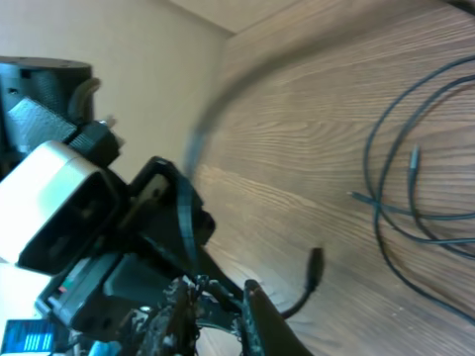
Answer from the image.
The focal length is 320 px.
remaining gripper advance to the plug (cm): 29.6
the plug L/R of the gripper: right
